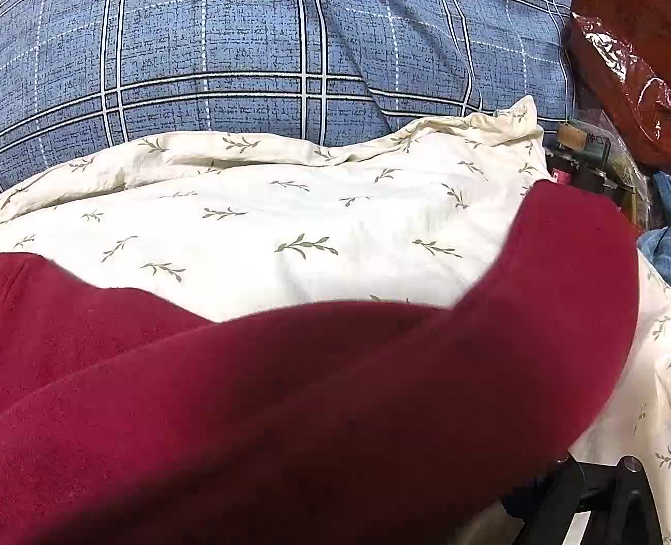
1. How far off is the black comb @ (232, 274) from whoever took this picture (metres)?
I can't answer that: there isn't a black comb in the photo.
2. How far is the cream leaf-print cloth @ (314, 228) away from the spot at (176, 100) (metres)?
About 0.155 meters.
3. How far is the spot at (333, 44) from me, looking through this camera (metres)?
The depth is 0.187 meters.
